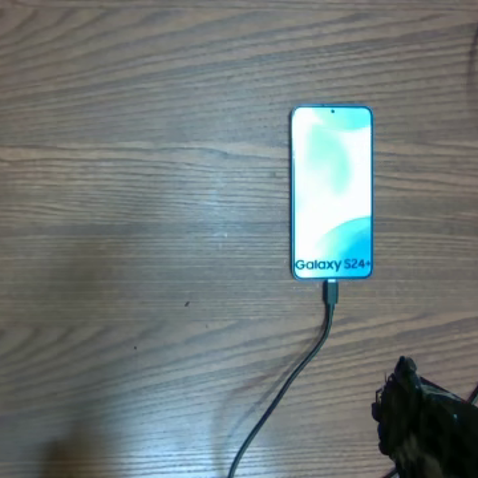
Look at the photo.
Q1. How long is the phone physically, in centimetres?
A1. roughly 15.7 centimetres

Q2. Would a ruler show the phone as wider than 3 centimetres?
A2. yes

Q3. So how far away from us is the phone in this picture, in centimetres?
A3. roughly 39.1 centimetres

